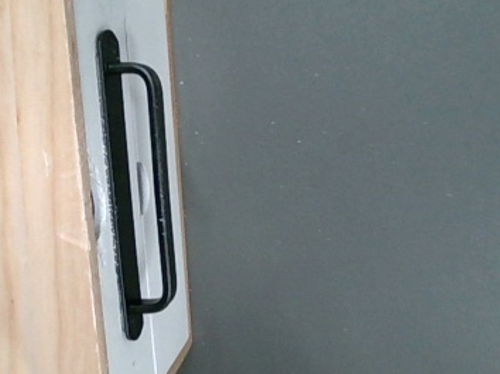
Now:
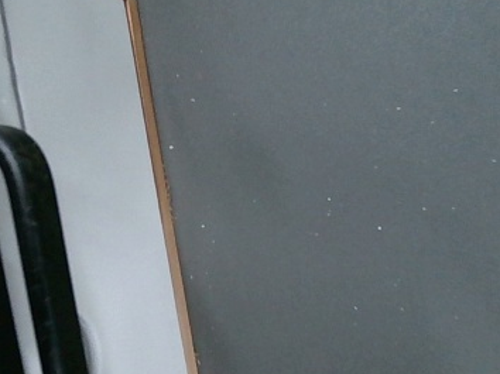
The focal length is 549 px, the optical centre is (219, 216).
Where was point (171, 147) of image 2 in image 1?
[183, 83]
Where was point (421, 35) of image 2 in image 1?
[334, 34]
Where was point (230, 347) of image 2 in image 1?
[208, 209]
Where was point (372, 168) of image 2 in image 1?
[301, 107]
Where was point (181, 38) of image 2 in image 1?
[195, 17]
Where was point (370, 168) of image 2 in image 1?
[300, 107]
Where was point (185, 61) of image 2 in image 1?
[197, 31]
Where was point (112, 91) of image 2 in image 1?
[158, 46]
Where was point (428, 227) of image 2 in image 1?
[328, 143]
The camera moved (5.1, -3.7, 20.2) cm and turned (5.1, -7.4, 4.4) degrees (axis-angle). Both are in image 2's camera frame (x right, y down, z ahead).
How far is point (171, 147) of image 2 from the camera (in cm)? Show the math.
Match in image 1: (183, 83)
Lens distortion: small
Corrected for the turn = (183, 83) rotated by (-5.1, 7.4, -4.4) degrees = (246, 134)
Parallax in x = 246 − 171 = 75 px
Pixels from centre = 246 − 219 = 27 px
Depth = (focal length × move right − pixels from centre × move ahead) ÷ parallax = (549 × 5.1 − 27 × 20.2) ÷ 75 = (2799.9 − 545.4) ÷ 75 = 2254.5 ÷ 75 = 30.1 cm
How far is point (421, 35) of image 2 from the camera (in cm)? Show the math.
Match in image 1: (334, 34)
Lens distortion: small
Corrected for the turn = (334, 34) rotated by (-5.1, 7.4, -4.4) degrees = (394, 71)
Parallax in y = 71 − 35 = 36 px
Pixels from centre = 71 − 216 = -145 px
Depth = (focal length × move down − pixels from centre × move ahead) ÷ parallax = (549 × (-3.7) − (-145) × 20.2) ÷ 36 = (-2031.3 − (-2929)) ÷ 36 = 897.7 ÷ 36 = 24.9 cm
